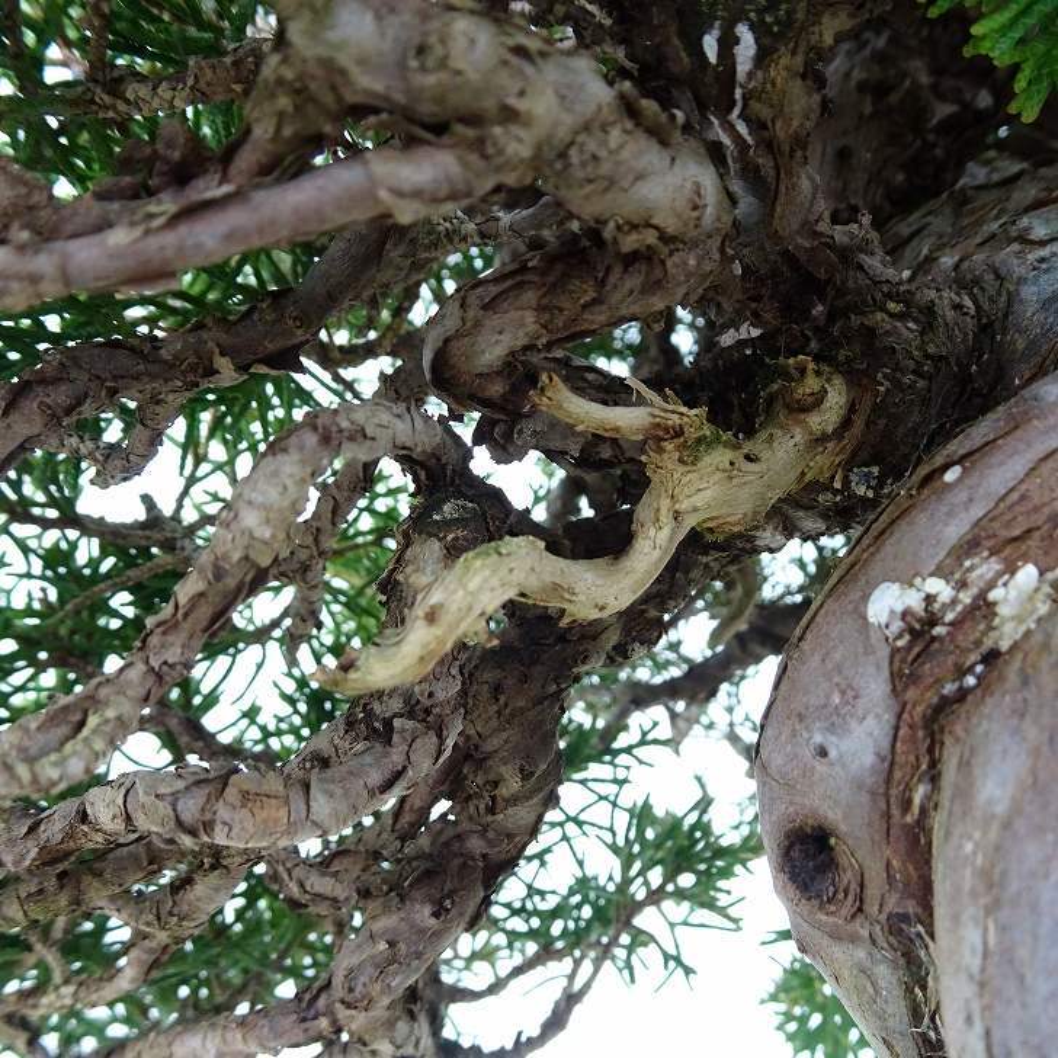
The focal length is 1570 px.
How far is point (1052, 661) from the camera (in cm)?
21.6
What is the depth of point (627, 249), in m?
0.22
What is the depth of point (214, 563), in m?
0.22
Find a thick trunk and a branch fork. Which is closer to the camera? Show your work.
Thick trunk: at (932, 754), depth ≈ 22.5 cm
Branch fork: at (659, 519), depth ≈ 25.0 cm
Compare the depths: 22.5 < 25.0
Answer: thick trunk
